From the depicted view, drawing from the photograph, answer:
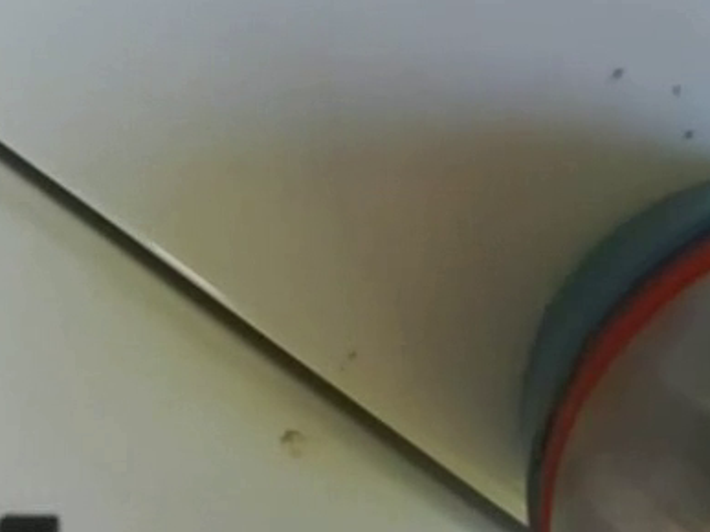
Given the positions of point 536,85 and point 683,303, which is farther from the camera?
point 536,85

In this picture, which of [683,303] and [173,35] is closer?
[683,303]

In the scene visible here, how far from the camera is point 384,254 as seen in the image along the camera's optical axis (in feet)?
0.999

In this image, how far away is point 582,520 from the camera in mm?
250

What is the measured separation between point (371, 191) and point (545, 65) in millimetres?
44

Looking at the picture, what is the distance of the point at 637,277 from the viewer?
0.272 meters

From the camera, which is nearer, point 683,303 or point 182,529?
point 683,303

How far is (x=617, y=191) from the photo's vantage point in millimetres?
311

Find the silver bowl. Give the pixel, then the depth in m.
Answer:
(676,470), 0.231 m

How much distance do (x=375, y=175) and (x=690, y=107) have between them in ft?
0.227

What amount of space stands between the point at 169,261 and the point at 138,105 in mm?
35

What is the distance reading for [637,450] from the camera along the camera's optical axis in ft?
0.792

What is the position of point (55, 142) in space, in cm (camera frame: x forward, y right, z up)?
(28.4, -6.4, 2.6)

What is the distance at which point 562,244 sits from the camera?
0.312 m

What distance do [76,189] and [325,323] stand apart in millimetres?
64

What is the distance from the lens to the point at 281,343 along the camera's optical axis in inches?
12.05

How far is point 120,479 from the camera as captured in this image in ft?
1.000

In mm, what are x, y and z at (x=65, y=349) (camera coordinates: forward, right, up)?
(295, -65, -18)
